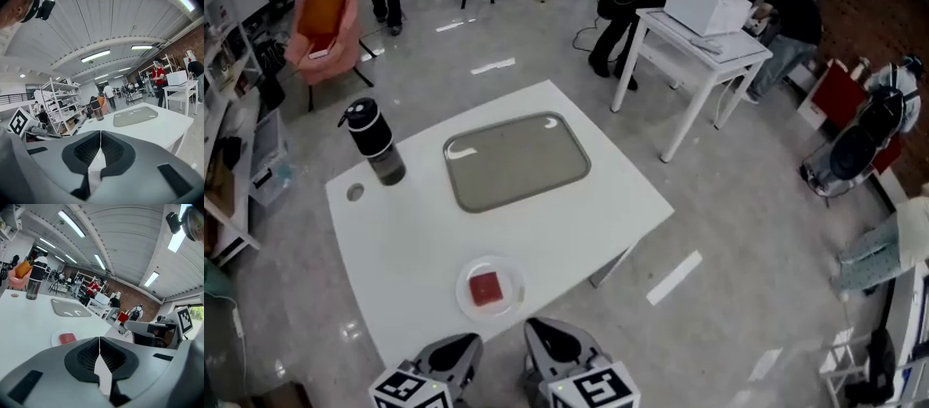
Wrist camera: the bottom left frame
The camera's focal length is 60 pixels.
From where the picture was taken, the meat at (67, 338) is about 0.20 meters away.
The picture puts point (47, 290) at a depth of 2.33 meters.
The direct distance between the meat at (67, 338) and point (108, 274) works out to 4.50 meters.
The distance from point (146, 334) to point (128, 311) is 3.95 meters.
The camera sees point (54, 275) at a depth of 4.41 meters.
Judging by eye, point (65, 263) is 4.66 meters from the camera.
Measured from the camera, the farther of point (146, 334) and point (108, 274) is point (108, 274).
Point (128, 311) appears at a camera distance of 3.73 meters.
